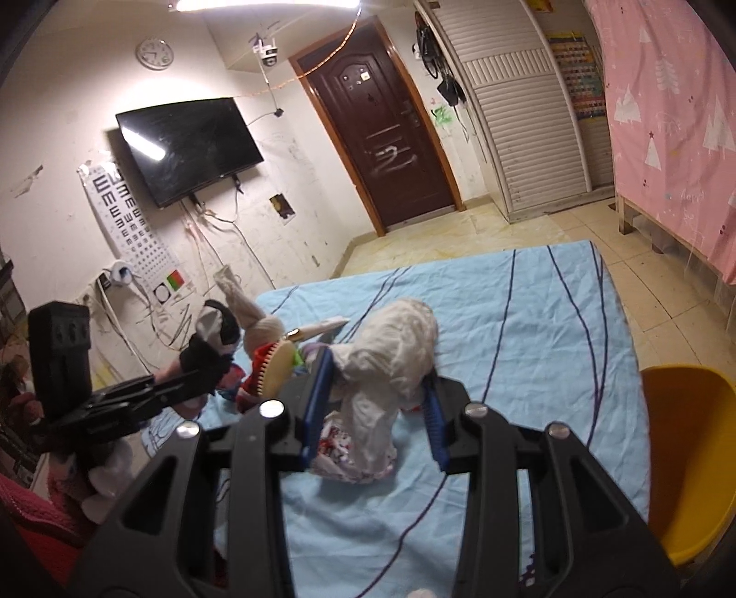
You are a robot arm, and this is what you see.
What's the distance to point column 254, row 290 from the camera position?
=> It's roughly 145.3 centimetres from the lens.
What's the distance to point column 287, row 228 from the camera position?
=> It's roughly 189.9 centimetres from the lens.
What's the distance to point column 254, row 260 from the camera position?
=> It's roughly 150.7 centimetres from the lens.
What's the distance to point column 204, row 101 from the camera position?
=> It's roughly 118.2 centimetres from the lens.
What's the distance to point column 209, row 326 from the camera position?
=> It's roughly 18.8 centimetres from the lens.
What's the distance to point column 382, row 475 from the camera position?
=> It's roughly 15.5 centimetres from the lens.
